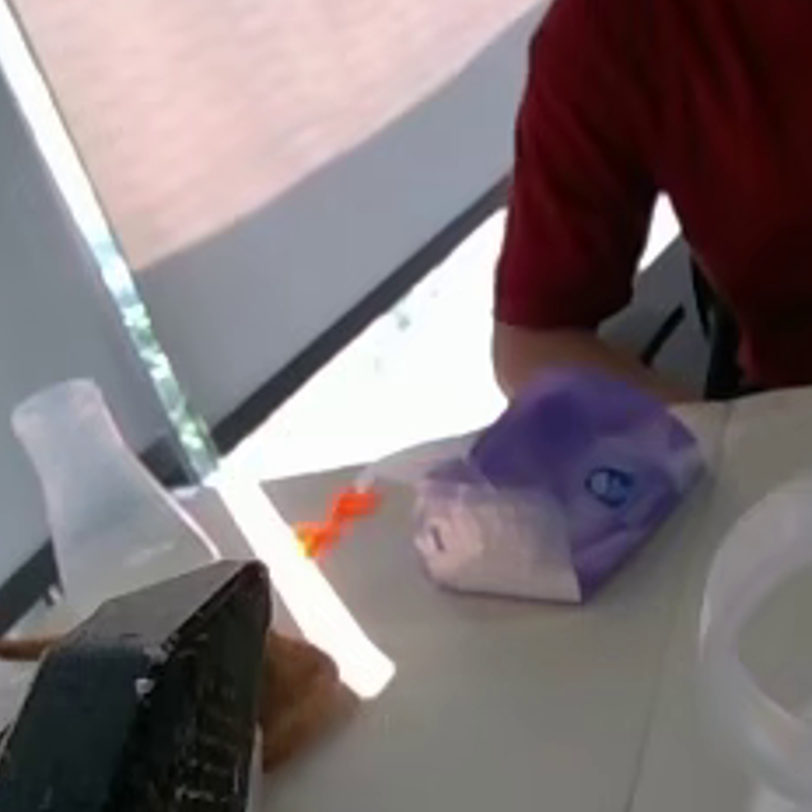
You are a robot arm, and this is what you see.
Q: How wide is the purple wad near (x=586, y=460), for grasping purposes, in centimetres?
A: Around 8.9 centimetres across.
